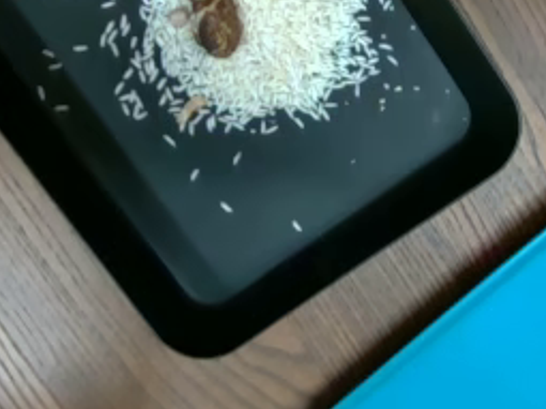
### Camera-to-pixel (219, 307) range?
13.9 in

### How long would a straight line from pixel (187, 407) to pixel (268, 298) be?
2.8 in

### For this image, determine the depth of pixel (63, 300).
13.8 in

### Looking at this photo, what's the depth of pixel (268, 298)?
13.8 in

